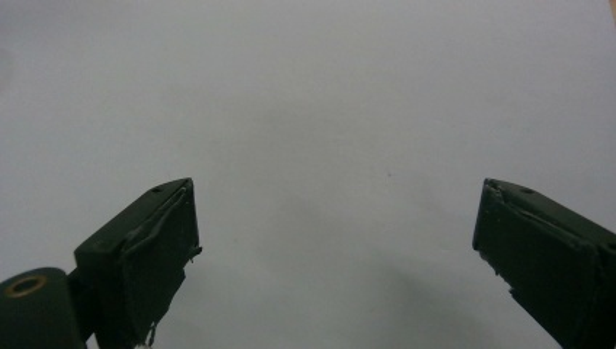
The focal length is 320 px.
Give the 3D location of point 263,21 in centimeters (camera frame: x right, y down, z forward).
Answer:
(-2.8, -9.8, 20.1)

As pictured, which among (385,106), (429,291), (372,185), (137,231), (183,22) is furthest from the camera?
(183,22)

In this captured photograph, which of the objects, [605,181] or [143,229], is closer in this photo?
[143,229]

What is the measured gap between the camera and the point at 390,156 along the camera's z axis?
0.154m

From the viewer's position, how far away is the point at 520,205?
7.6 cm

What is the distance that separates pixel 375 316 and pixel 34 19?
27.1 centimetres

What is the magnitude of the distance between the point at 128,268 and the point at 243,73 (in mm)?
141

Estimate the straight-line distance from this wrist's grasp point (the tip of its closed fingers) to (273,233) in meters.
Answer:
0.038

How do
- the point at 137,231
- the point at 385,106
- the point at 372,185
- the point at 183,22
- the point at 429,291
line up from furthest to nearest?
the point at 183,22 → the point at 385,106 → the point at 372,185 → the point at 429,291 → the point at 137,231

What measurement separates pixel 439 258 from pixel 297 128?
89 millimetres

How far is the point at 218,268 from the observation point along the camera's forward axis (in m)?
0.129

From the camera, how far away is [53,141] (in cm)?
15.7

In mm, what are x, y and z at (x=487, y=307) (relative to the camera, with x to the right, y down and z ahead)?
(71, 52, 123)

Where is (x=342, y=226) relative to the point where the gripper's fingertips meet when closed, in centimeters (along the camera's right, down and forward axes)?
(0.6, 1.6, 2.6)

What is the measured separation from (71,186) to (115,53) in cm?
9.0

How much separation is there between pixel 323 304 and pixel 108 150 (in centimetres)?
12.6

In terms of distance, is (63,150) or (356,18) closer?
(63,150)

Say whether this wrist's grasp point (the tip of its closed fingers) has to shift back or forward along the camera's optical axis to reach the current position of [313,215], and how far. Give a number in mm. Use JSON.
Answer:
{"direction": "forward", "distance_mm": 28}

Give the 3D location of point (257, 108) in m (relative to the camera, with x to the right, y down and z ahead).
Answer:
(-0.026, -0.035, 0.167)

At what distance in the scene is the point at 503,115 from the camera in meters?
0.166

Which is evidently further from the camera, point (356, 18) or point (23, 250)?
point (356, 18)

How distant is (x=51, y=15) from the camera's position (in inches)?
8.20

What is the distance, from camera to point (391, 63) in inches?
7.22

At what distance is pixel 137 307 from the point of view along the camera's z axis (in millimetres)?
62

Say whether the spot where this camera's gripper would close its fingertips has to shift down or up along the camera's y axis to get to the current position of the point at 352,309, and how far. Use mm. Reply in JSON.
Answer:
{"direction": "down", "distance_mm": 46}

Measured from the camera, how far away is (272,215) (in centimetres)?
14.0

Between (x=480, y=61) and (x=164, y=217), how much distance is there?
19.1 centimetres
